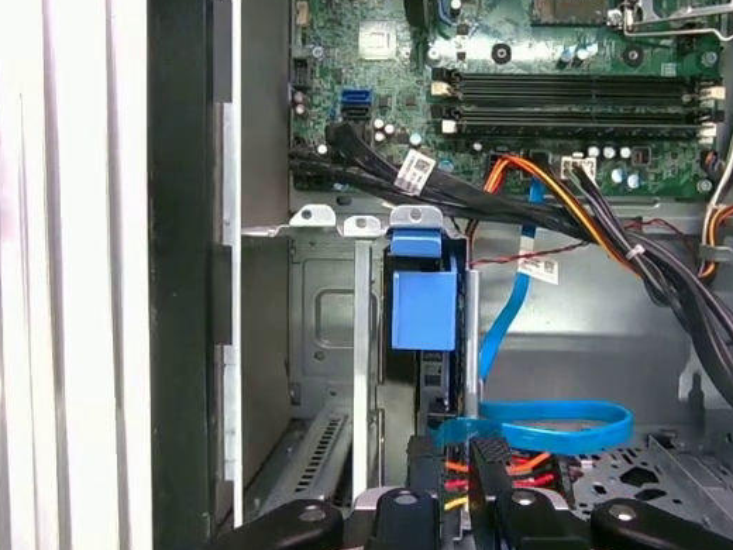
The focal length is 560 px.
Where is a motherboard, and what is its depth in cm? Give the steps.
Position in the image: (464, 31)
Endpoints: (293, 40), (720, 51)
Span in pixels = sqrt((720 - 293)**2 + (51 - 40)**2) = 427 px
Real span ~ 24.6 cm
Depth = focal length * real span / span in pixels = 560 * 24.6 / 427 = 32.3 cm
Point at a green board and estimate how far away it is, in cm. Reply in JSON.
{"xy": [357, 41], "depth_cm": 32.3}
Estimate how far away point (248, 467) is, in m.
0.24
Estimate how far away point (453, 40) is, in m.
0.32
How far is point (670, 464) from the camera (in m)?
0.31
